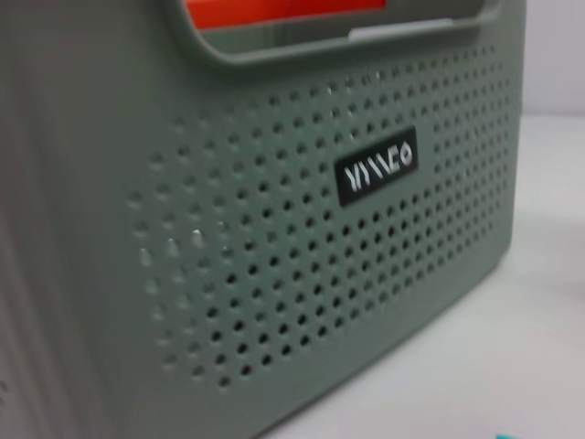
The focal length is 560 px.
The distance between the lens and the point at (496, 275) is 0.371 m.
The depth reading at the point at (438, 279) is 0.309 m.
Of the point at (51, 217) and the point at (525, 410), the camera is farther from the point at (525, 410).
